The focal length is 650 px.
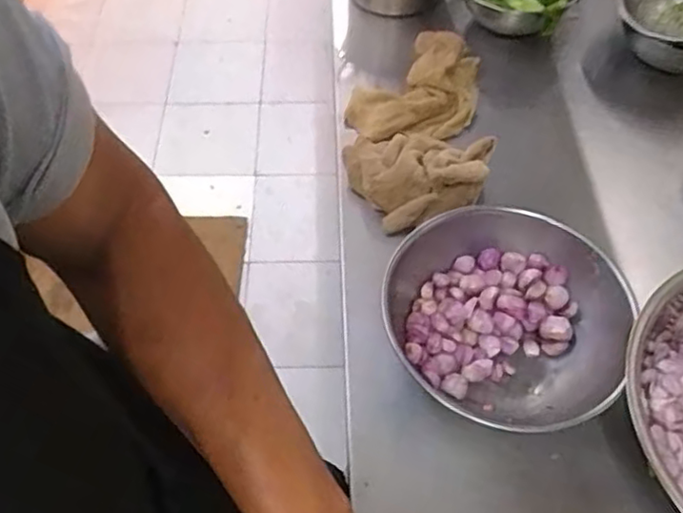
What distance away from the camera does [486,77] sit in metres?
0.923

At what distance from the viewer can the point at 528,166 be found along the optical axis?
34.88 inches

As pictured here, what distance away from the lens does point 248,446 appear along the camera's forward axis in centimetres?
40.3

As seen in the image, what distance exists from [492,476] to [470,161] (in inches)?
12.67

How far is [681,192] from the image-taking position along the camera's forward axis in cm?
81.4

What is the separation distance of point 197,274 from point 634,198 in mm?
632

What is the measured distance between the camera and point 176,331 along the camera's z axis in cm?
40.7

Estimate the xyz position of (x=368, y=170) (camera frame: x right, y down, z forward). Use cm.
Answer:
(3.0, -9.8, 74.1)

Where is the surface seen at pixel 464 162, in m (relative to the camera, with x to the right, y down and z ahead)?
(0.132, -0.101, 0.710)

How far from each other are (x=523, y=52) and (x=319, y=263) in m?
0.970

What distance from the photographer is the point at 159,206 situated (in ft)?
1.365

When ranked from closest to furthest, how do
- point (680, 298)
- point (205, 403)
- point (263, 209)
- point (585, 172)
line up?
point (205, 403) < point (680, 298) < point (585, 172) < point (263, 209)

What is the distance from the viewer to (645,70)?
2.882 feet

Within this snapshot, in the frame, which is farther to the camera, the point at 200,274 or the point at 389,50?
the point at 389,50

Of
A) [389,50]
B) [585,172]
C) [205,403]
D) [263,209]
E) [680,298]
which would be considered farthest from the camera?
[263,209]

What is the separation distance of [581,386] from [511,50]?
1.660ft

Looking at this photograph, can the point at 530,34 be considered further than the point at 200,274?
Yes

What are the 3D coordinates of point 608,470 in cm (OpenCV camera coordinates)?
(22.5, 18.1, 55.9)

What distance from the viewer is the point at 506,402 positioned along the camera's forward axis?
0.611 meters

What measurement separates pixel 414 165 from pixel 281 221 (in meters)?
1.198

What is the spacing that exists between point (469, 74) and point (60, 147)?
0.624 metres

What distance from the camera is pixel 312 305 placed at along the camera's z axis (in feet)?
5.685

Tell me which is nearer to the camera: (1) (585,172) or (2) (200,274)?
(2) (200,274)
